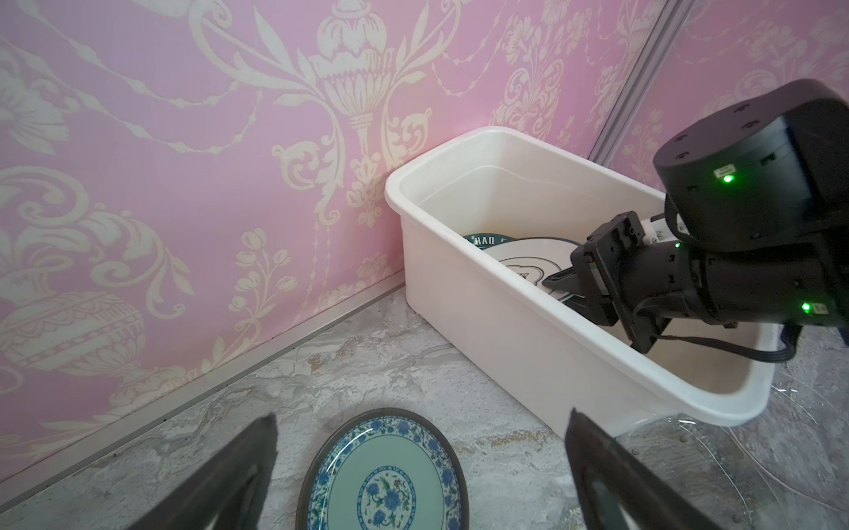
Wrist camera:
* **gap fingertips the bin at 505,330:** 8.3in
